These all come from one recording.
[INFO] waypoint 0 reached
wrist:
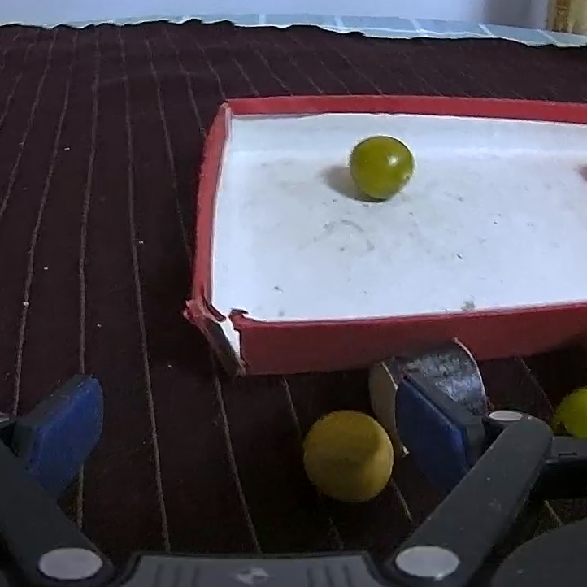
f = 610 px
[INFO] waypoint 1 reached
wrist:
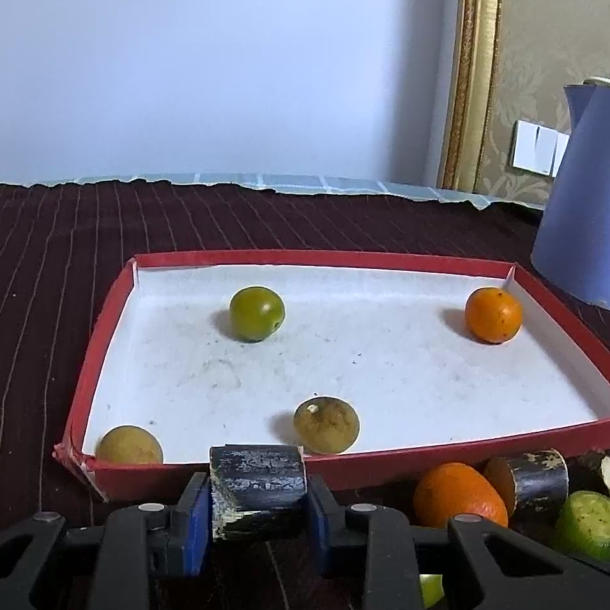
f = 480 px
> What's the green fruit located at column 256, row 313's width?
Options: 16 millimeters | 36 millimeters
36 millimeters
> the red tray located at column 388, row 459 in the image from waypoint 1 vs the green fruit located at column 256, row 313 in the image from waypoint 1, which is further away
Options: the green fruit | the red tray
the green fruit
